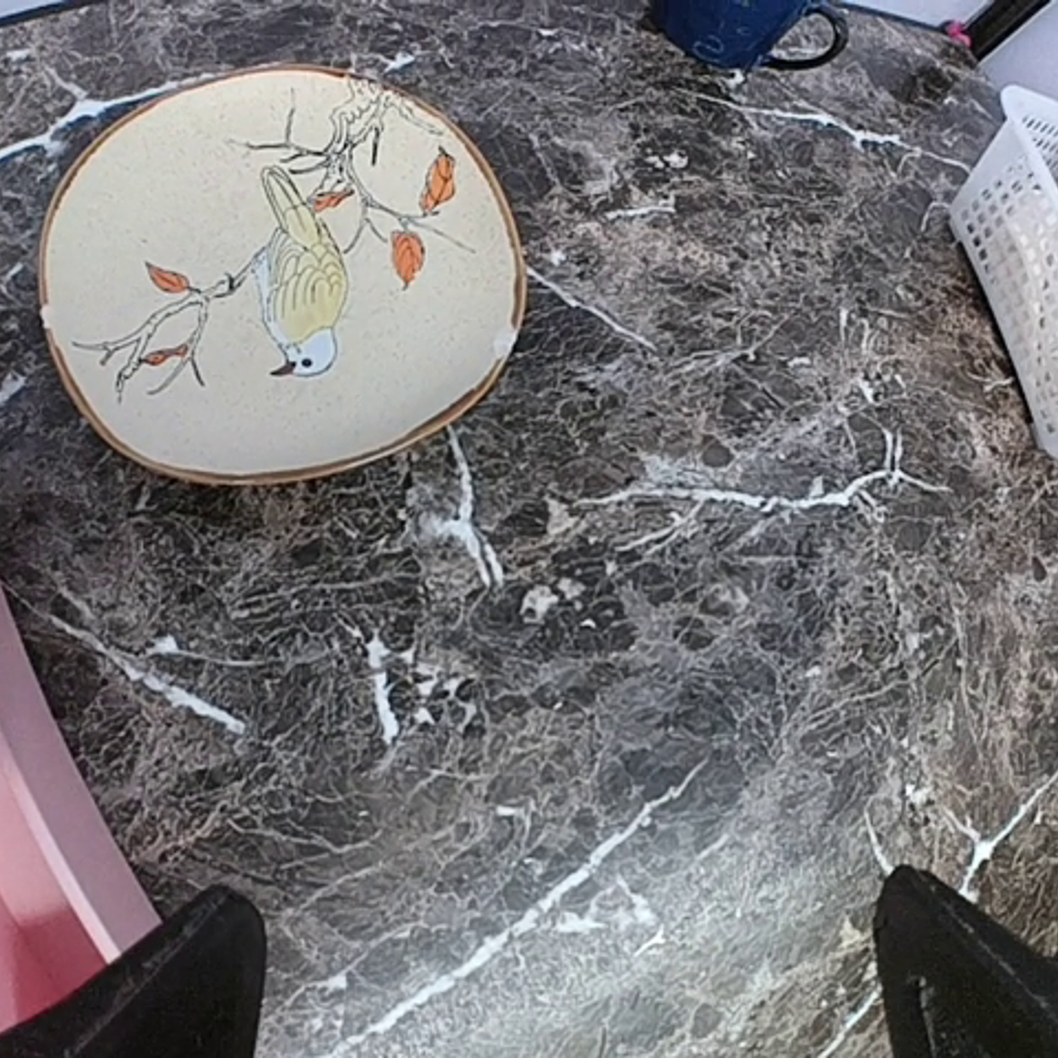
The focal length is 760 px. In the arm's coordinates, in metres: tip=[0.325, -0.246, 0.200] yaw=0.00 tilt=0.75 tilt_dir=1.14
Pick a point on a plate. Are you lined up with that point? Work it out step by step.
Plate: pixel (276, 265)
Where the gripper would land if it went straight down: (387, 802)
Gap right in the image ≈ -0.056 m
Gap up in the image ≈ 0.205 m
Image right, in the arm's axes = (cos(yaw), sin(yaw)) = (cos(0.00), sin(0.00)) = (1.000, 0.000)
Image up, in the arm's axes = (-sin(yaw), cos(yaw)) = (0.000, 1.000)
Move = gap right × image right + gap up × image up = -0.056 × (1.000, 0.000) + 0.205 × (0.000, 1.000) = (-0.056, 0.205) m
Goal = tip + move = (0.325, -0.246) + (-0.056, 0.205) = (0.269, -0.041) m
Length of the move = √((-0.056)² + 0.205²) = 0.213 m
Lined up (within 0.02 m)? 0.213 ≥ 0.02, so no
